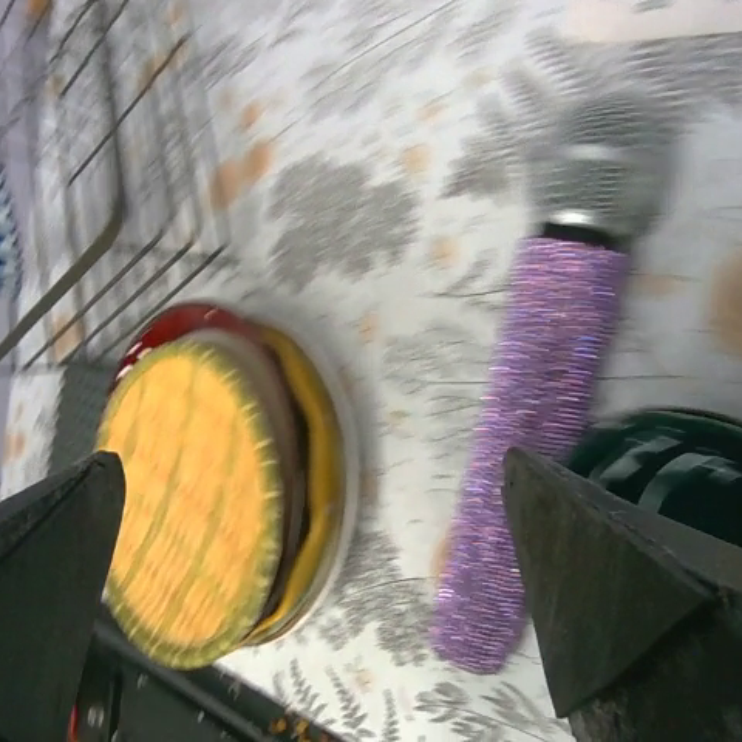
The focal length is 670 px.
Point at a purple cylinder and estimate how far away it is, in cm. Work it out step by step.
Location: (566, 274)
Endpoints: (477, 671), (576, 243)
Size in the image = √((576 - 477)² + (671 - 243)²) = 439 px
Actual size ≈ 18.0 cm
Depth = focal length · actual size / size in the image = 670 · 18.0 / 439 = 27.5 cm
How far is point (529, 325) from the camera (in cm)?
26.6
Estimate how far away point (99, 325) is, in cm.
61.4
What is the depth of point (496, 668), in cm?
28.6
